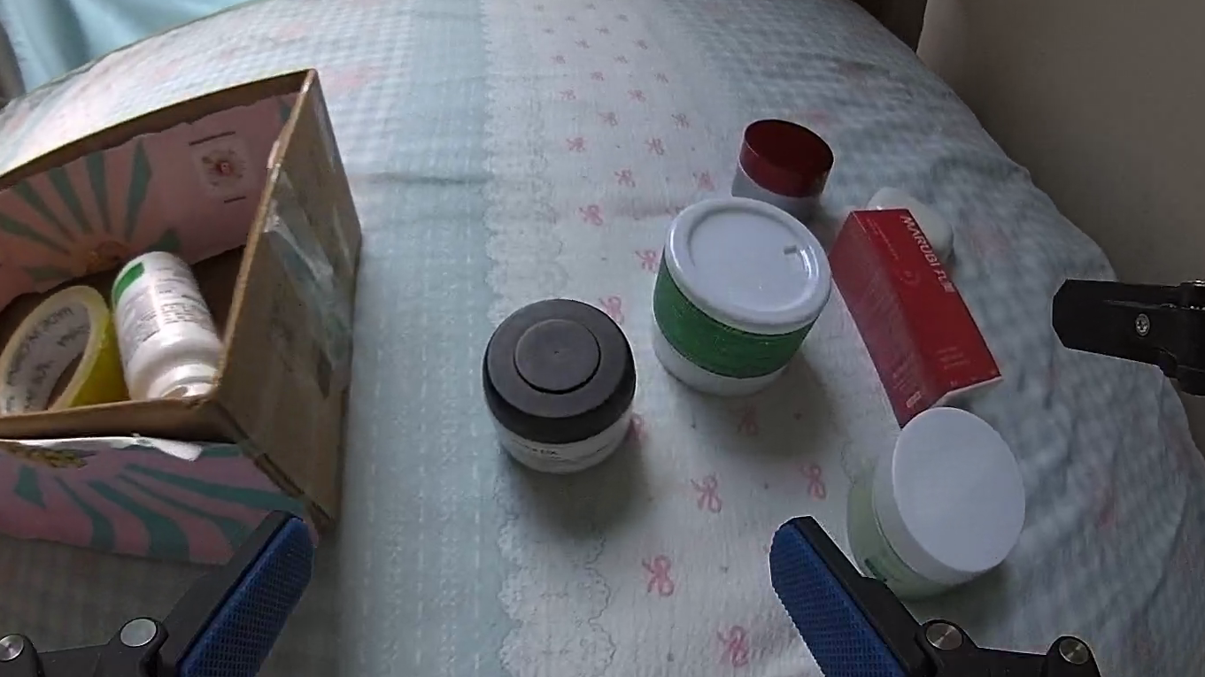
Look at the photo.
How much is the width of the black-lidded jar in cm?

Around 5.1 centimetres

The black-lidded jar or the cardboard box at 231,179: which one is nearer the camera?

The black-lidded jar

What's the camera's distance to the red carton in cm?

Around 19.9 centimetres

